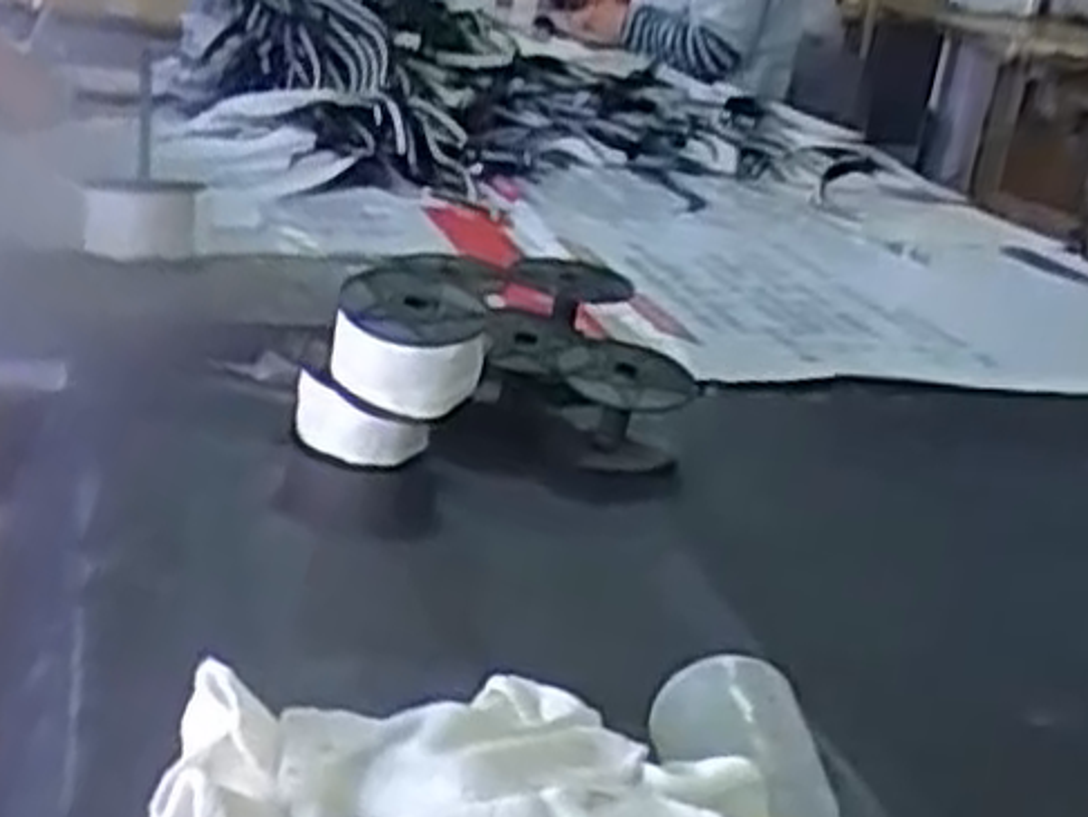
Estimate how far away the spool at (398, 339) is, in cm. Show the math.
Edges: (409, 256), (409, 420)
Real size ≈ 10.3 cm
Size in the image = 420 - 256 = 164 px
Focal length ≈ 1520 px
Distance from the camera = focal length * real size / size in the image = 1520 * 10.3 / 164 = 95.5 cm
